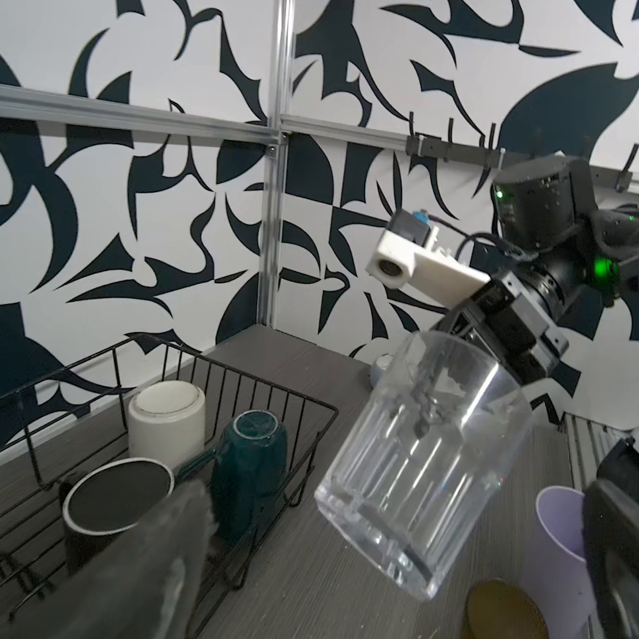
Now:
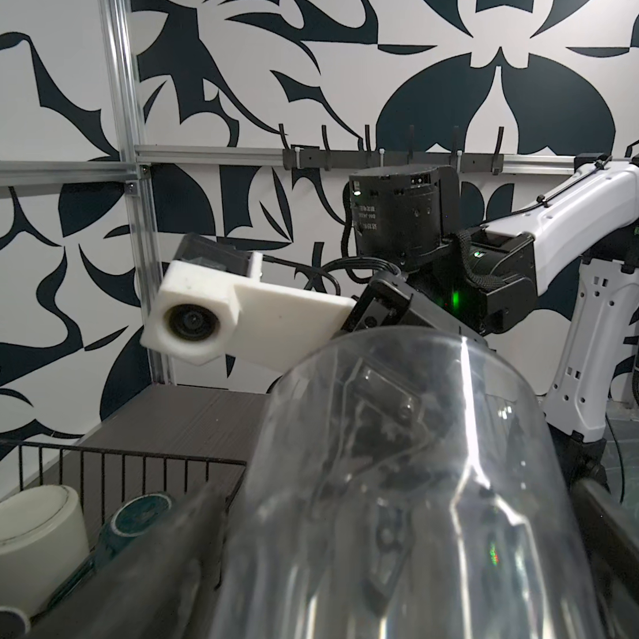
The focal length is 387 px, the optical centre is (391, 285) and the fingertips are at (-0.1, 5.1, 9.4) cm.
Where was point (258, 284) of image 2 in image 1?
[429, 254]
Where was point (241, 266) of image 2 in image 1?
[422, 239]
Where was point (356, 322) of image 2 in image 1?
[482, 295]
